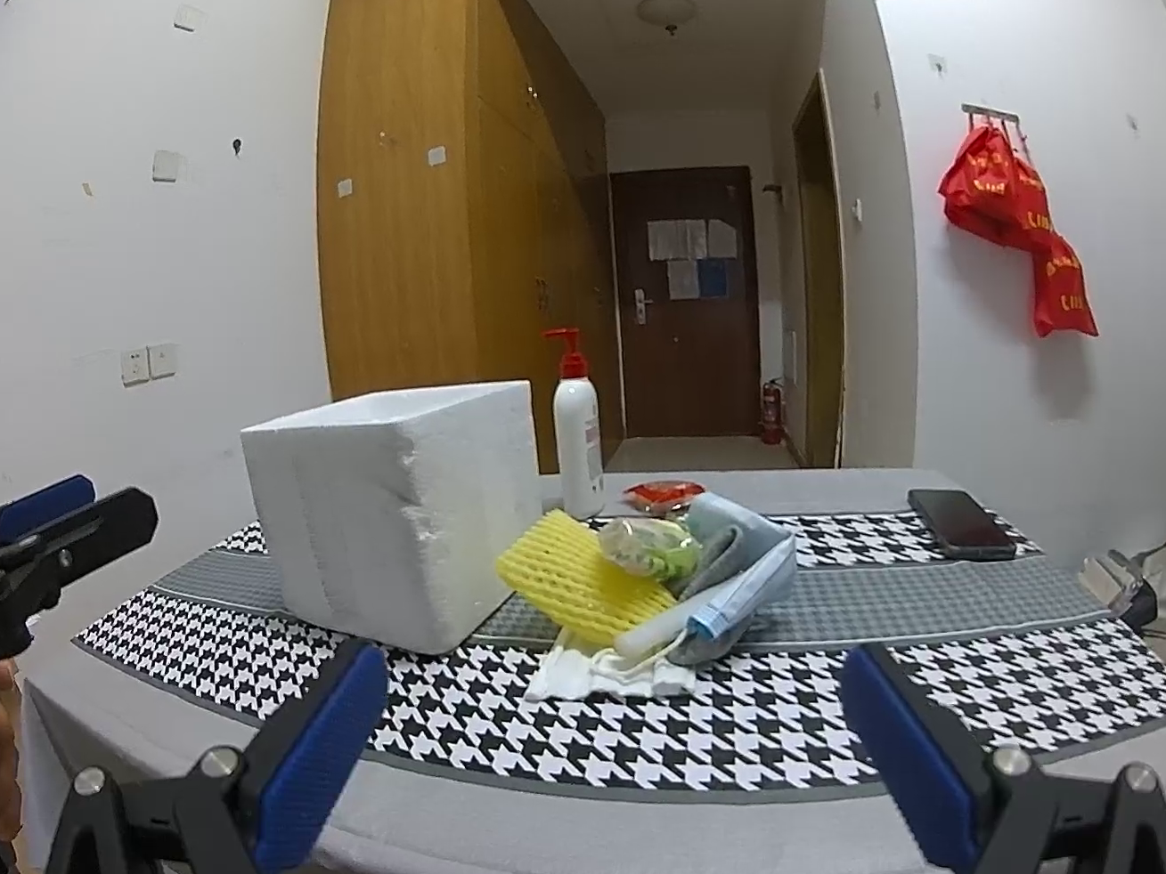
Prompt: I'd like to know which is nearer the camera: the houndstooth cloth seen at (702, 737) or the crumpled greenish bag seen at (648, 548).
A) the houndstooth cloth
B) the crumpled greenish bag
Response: A)

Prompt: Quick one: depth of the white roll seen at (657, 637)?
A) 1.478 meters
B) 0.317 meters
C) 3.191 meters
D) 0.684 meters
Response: B)

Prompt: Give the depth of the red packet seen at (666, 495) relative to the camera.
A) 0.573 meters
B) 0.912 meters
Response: A)

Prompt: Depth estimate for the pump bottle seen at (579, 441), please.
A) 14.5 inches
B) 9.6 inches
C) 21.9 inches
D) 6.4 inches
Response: C)

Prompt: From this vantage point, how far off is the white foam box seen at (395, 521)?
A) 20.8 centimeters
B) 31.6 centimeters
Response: B)

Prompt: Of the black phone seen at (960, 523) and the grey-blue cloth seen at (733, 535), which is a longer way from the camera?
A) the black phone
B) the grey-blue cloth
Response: A)

